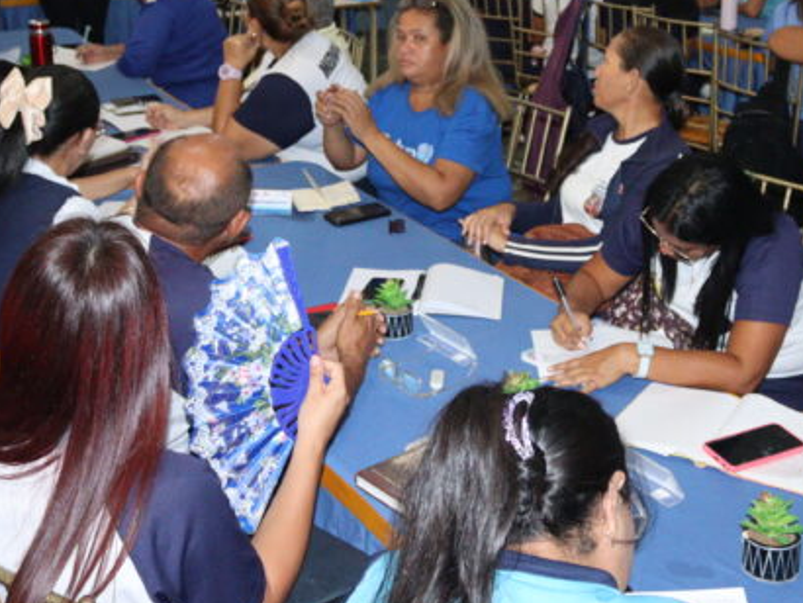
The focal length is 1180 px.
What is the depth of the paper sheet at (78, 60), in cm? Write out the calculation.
Edges: (52, 58), (116, 58)
Actual size across the view ≈ 26.5 cm
Apparent size = 116 - 52 = 64 px
Distance from the camera = focal length · actual size / apparent size = 1180 · 26.5 / 64 = 488.6 cm
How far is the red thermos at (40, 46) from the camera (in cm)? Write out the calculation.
Edges: (39, 19), (42, 66)
Actual size across the view ≈ 18.1 cm
Apparent size = √((42 - 39)² + (66 - 19)²) = 47 px
Distance from the camera = focal length · actual size / apparent size = 1180 · 18.1 / 47 = 454.4 cm
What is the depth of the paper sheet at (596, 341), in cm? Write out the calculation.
Edges: (532, 365), (658, 332)
Actual size across the view ≈ 27.0 cm
Apparent size = √((658 - 532)² + (365 - 332)²) = 130 px
Distance from the camera = focal length · actual size / apparent size = 1180 · 27.0 / 130 = 245.1 cm
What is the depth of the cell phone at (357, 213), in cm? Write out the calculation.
Edges: (325, 220), (387, 207)
Actual size across the view ≈ 17.0 cm
Apparent size = √((387 - 325)² + (220 - 207)²) = 63 px
Distance from the camera = focal length · actual size / apparent size = 1180 · 17.0 / 63 = 318.4 cm
